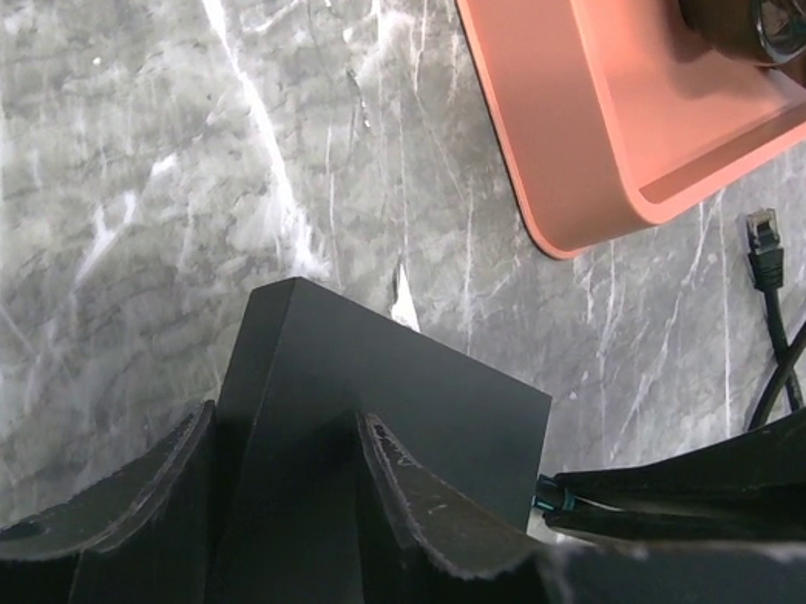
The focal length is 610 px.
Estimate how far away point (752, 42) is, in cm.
21.7
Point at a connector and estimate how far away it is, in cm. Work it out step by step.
Position in the image: (766, 257)
Endpoints: (763, 211), (769, 291)
Apparent size = √((769 − 763)² + (291 − 211)²) = 80 px
Real size ≈ 4.4 cm
Distance from the camera = focal length × real size ÷ apparent size = 610 × 4.4 ÷ 80 = 33.5 cm
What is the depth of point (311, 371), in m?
0.144
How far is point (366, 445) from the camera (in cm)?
12.0
